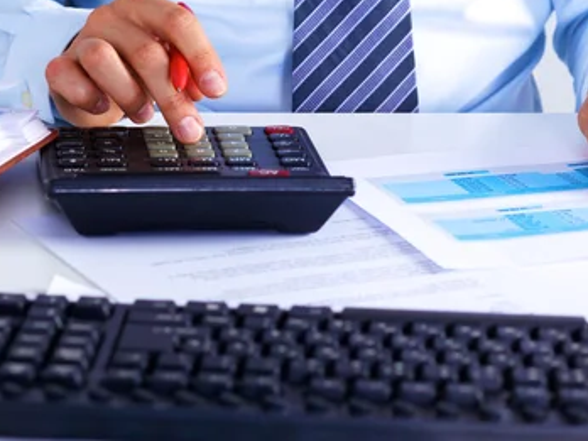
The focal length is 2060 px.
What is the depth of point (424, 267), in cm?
109.6
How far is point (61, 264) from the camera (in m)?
1.084
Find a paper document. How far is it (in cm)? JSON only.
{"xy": [573, 208], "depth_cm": 119.1}
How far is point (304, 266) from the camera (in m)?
1.087
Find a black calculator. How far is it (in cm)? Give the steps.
Pixel: (188, 179)
Opposite edges: (39, 173), (350, 183)
Span in pixels = √((350 - 39)² + (183 - 173)²) = 311 px
Physical span ≈ 16.9 cm
Distance from the camera = focal length × physical span / span in pixels = 2060 × 16.9 / 311 = 111.9 cm
